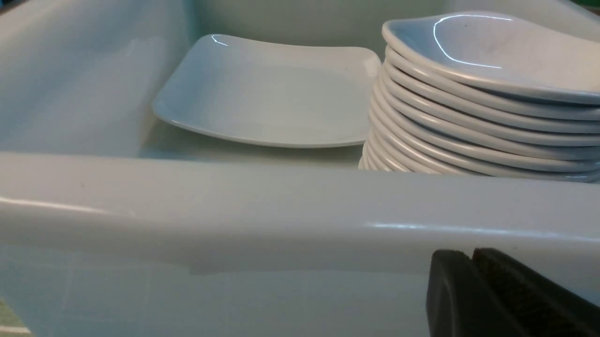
Report the depth value at pixel (x=466, y=296).
A) 4.7 centimeters
B) 2.4 centimeters
C) 9.2 centimeters
D) 1.2 centimeters
-> C)
Is pixel (x=208, y=210) in excess of 5.9 centimeters from the lens?
A) Yes
B) No
-> A)
hey which is further back, pixel (x=330, y=125) or pixel (x=409, y=35)
A) pixel (x=409, y=35)
B) pixel (x=330, y=125)
-> B)
I'm trying to tell which is farther from the camera, pixel (x=568, y=50) or pixel (x=127, y=179).
A) pixel (x=568, y=50)
B) pixel (x=127, y=179)
-> A)
